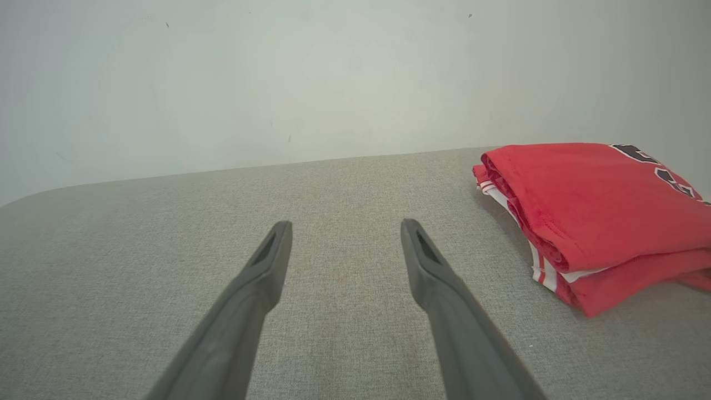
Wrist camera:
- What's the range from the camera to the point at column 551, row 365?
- Approximately 164 mm
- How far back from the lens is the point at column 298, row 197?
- Approximately 341 mm
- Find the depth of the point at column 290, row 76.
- Approximately 540 mm
